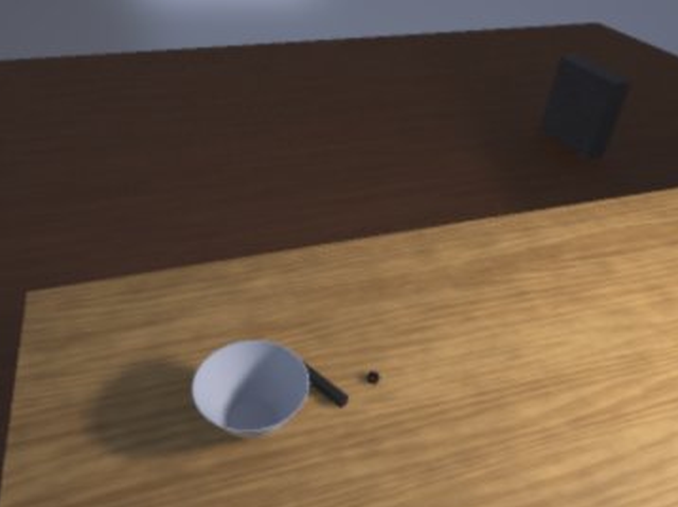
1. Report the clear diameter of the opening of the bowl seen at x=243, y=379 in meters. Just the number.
0.16
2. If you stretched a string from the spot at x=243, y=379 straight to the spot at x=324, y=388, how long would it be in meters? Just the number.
0.13
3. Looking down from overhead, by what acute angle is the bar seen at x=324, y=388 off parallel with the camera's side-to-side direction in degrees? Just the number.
43
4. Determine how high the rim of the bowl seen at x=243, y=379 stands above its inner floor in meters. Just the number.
0.08
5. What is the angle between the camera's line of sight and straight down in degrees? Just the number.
53
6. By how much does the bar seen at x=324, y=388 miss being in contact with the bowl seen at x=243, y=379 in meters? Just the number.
0.05
